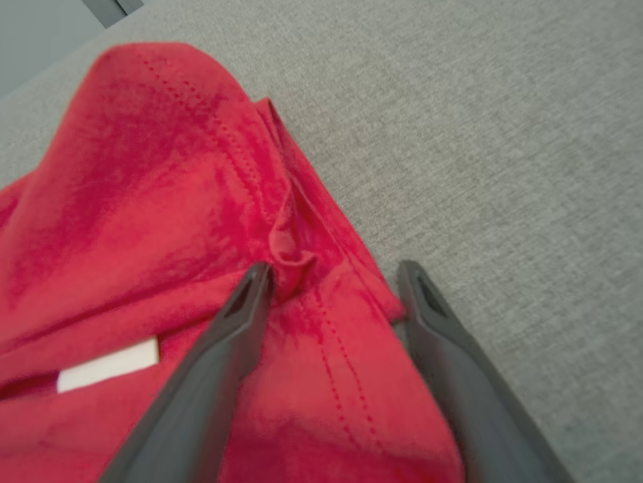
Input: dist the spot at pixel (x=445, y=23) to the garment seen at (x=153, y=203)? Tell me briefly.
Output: Approximately 13.3 cm.
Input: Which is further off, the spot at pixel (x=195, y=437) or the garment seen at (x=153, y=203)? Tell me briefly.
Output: The garment seen at (x=153, y=203) is the farther one.
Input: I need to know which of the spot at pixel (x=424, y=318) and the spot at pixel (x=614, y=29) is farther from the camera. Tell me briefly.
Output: Probably the spot at pixel (x=614, y=29).
